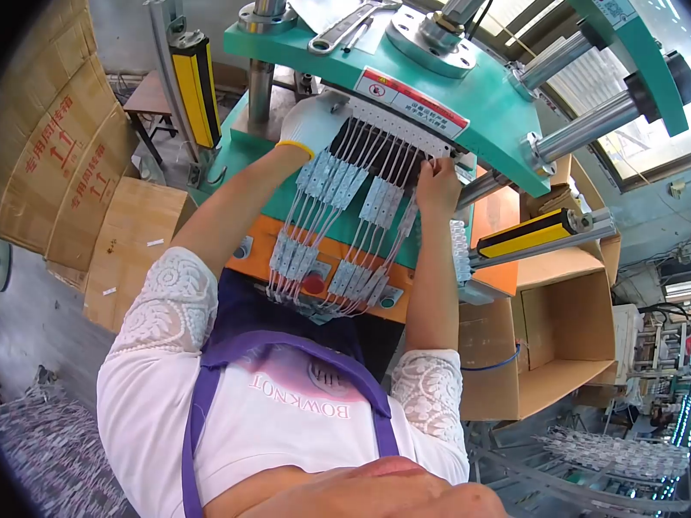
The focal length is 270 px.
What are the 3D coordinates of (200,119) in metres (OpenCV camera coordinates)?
(-0.190, -0.179, 0.273)

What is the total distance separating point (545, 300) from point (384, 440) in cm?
125.0

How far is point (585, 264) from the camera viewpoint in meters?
0.737

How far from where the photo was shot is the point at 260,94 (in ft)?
1.175

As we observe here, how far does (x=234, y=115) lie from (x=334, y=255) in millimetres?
358

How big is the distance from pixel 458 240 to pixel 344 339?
33.1 cm

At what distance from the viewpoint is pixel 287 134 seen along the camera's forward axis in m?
0.363

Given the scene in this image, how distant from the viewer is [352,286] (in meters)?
0.502

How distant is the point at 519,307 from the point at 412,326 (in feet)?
3.154

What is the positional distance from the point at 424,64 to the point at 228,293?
57.7 centimetres

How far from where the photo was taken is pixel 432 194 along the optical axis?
0.409 meters

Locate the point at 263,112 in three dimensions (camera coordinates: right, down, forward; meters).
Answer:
(-0.147, -0.256, 0.401)

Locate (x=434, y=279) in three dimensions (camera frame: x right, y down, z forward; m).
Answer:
(0.138, 0.032, 0.396)

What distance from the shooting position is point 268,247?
0.464 metres

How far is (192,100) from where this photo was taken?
0.236 meters

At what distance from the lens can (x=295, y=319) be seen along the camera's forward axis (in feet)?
2.074

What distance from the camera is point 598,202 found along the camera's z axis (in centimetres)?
93.1

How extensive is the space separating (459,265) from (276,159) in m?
0.362
